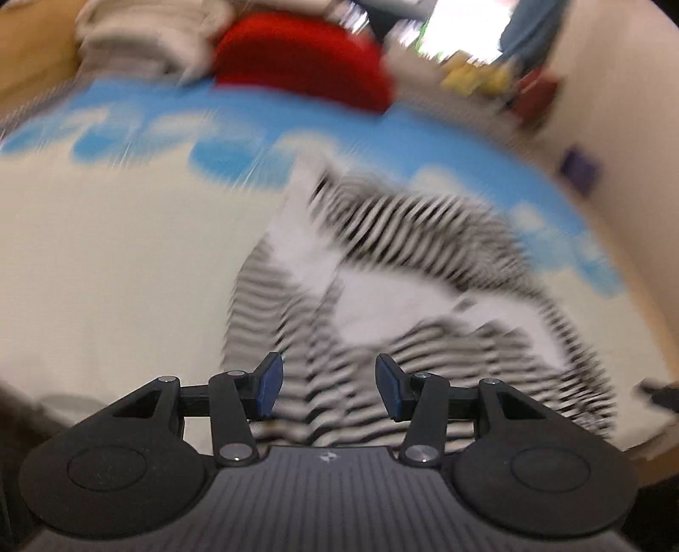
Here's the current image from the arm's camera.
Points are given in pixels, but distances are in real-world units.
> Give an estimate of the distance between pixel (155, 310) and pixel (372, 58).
about 96.9 cm
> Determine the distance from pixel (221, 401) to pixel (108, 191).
about 47.7 cm
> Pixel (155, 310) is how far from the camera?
about 28.8 cm
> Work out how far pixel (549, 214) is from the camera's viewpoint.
about 79.8 cm
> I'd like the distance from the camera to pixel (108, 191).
about 38.9 cm
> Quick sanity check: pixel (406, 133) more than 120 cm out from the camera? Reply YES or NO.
NO
